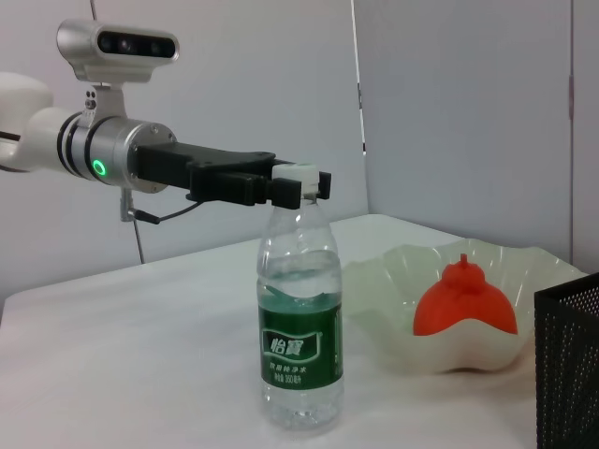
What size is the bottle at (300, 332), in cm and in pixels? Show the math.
Physical size ~ 18.1 cm
Opposite edges: (297, 164), (302, 428)
Size in the image = sqrt((302 - 297)**2 + (428 - 164)**2) = 264 px
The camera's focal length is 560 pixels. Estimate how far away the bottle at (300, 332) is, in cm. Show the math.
Distance from the camera = focal length * physical size / size in the image = 560 * 18.1 / 264 = 38.4 cm
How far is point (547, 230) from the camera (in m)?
0.705
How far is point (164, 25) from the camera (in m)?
0.813
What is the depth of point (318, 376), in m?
0.382
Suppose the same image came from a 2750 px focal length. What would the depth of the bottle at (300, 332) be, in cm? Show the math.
Distance from the camera = focal length * physical size / size in the image = 2750 * 18.1 / 264 = 188.5 cm
